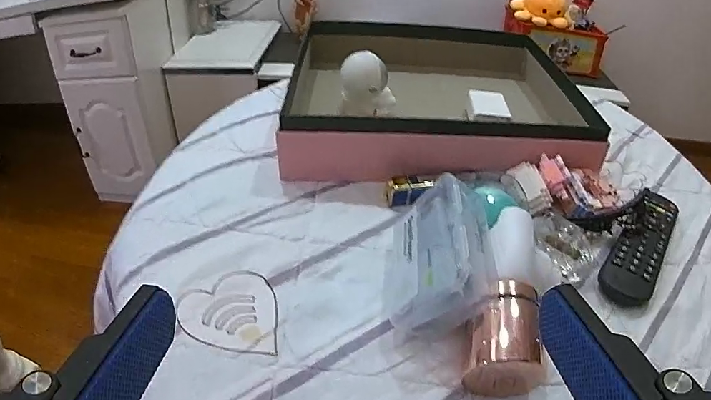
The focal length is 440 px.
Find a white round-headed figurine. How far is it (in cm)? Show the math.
Pixel: (365, 95)
Opposite edges: (341, 83), (387, 83)
Size in pixels = 387 - 341 = 46 px
Real size ~ 4.1 cm
Distance = focal length * real size / size in pixels = 440 * 4.1 / 46 = 39.2 cm
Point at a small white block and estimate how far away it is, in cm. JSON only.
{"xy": [484, 105], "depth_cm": 42.0}
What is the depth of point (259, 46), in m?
1.343
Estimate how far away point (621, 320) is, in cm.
24.0
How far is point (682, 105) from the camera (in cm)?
159.8
